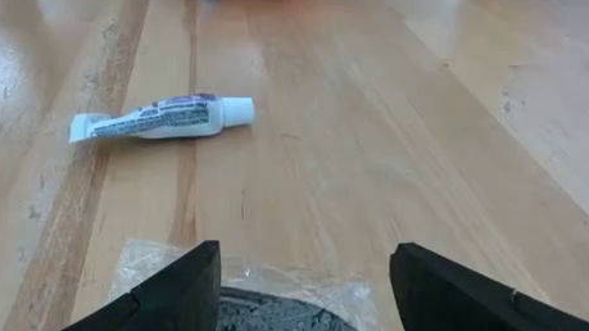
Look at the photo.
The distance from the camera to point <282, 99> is 28 cm.
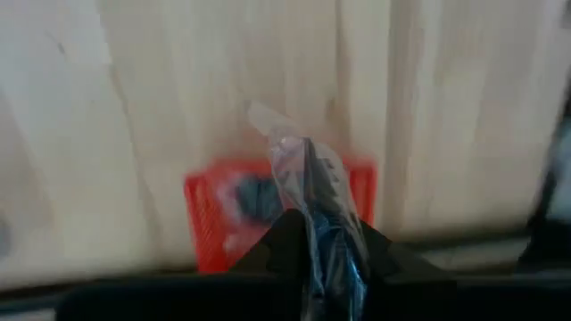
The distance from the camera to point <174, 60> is 24 cm.
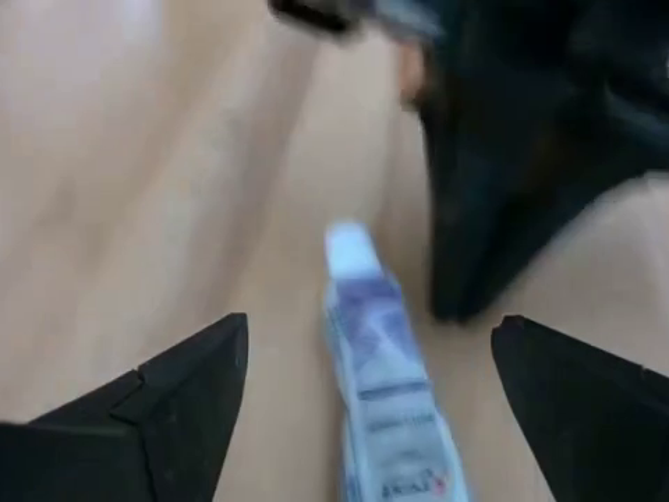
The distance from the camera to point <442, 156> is 13 cm.
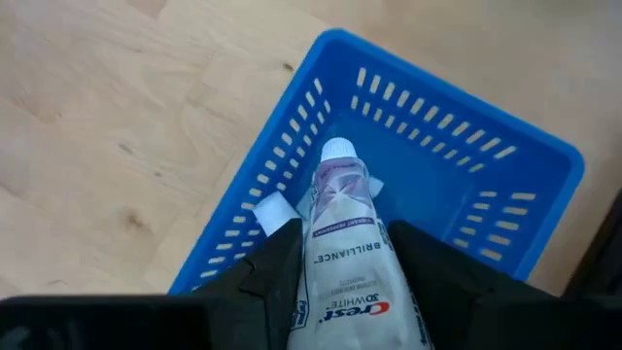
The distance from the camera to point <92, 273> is 19 cm.
